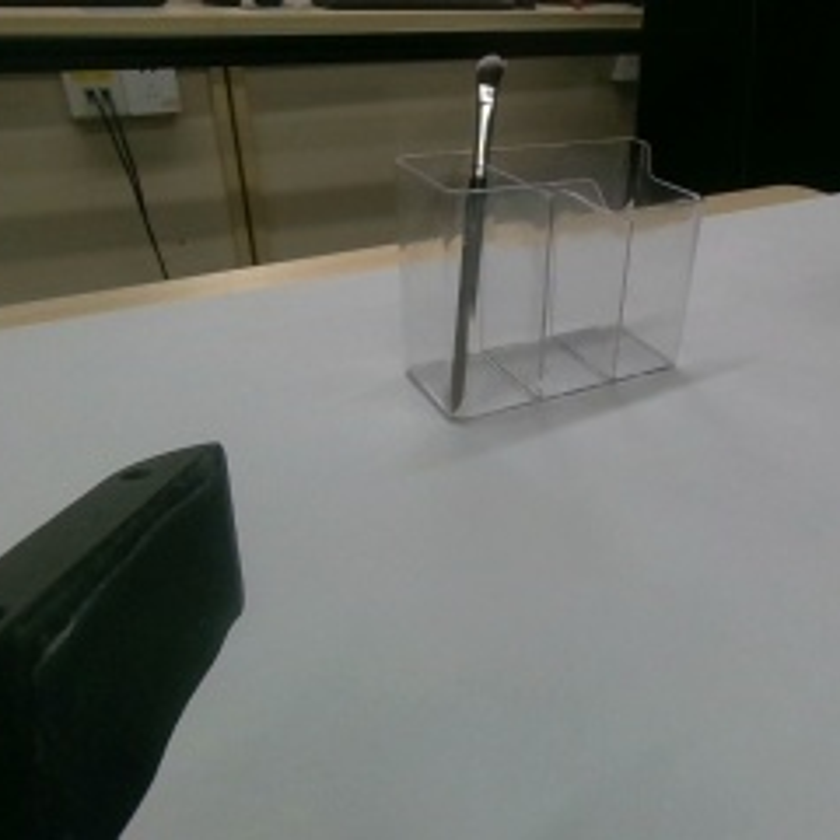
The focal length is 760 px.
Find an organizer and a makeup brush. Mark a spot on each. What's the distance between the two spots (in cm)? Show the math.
Organizer: at (579, 225), depth ~ 30.9 cm
Makeup brush: at (491, 68), depth ~ 32.8 cm
Gap in the image plane ~ 8.2 cm
Depth gap = 32.8 - 30.9 = 1.9 cm
Straight-line distance = sqrt(gap in the image plane**2 + depth gap**2) = sqrt(8.2**2 + 1.9**2) = 8.4 cm
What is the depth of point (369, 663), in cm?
21.9
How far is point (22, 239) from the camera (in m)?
1.274
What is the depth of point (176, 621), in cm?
7.8
